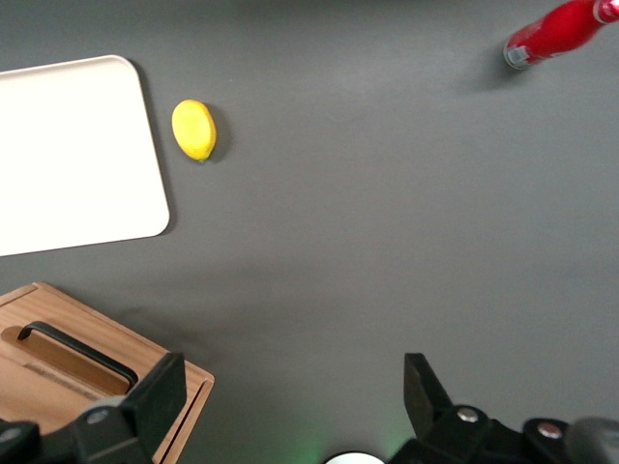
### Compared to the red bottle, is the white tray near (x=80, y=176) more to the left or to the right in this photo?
left

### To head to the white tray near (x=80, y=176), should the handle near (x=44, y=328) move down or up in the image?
up

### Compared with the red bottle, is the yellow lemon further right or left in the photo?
left

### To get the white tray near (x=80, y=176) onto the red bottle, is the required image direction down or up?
up

